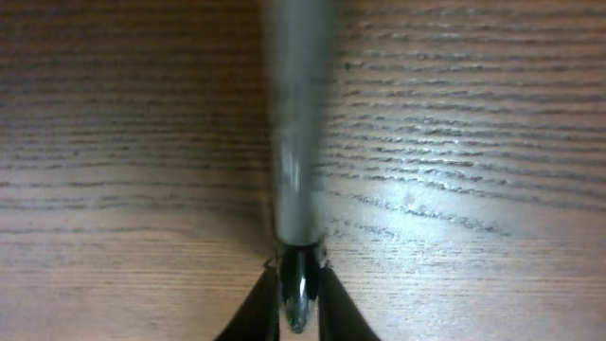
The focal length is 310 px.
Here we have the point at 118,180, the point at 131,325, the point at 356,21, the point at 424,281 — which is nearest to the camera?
the point at 356,21

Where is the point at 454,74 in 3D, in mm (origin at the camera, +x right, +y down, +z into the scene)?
(34, -21, 68)

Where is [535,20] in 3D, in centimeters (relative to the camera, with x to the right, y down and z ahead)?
(4.7, -3.0, 6.1)

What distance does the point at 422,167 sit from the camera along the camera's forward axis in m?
0.081

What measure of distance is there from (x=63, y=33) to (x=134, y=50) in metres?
0.015

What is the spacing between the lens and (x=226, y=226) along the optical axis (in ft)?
0.315

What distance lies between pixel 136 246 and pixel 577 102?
130 mm

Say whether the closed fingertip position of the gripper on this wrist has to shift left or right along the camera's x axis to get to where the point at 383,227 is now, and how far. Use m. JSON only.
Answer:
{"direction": "right", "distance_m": 0.026}

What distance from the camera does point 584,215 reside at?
8.9 centimetres

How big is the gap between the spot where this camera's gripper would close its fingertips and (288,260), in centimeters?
0.8

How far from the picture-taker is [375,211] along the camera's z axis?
0.297 feet

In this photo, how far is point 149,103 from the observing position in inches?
2.89

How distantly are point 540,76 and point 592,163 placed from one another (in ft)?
0.105

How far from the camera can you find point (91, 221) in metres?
0.097

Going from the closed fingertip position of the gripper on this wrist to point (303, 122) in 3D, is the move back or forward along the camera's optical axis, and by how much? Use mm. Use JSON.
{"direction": "back", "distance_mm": 20}

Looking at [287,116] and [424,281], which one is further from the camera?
[424,281]

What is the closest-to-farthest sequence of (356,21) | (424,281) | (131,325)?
(356,21)
(424,281)
(131,325)

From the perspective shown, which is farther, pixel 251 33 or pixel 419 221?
pixel 419 221

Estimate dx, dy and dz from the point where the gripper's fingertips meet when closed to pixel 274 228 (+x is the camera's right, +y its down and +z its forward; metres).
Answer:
(-0.008, -0.017, 0.001)

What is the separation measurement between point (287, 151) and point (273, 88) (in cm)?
1.7

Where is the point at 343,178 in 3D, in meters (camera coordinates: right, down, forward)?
(0.012, 0.002, 0.084)

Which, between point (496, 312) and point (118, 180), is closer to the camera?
point (118, 180)

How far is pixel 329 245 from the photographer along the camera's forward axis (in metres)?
0.099

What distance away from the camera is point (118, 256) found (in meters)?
0.106

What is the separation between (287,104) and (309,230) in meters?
0.041

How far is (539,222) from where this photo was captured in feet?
0.298

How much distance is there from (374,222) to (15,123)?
0.100 meters
